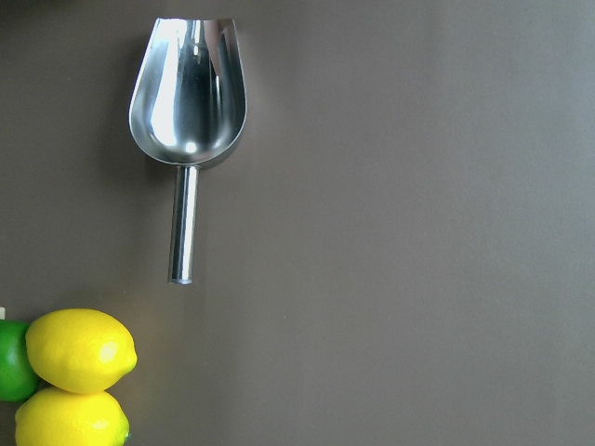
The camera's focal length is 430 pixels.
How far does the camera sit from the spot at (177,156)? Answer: Somewhere near 366 mm.
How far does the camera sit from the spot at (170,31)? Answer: Somewhere near 372 mm.
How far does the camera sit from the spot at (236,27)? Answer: Somewhere near 394 mm.
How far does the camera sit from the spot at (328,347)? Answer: Somewhere near 385 mm.
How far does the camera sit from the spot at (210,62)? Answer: Somewhere near 372 mm.
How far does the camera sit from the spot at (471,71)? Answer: Somewhere near 384 mm.
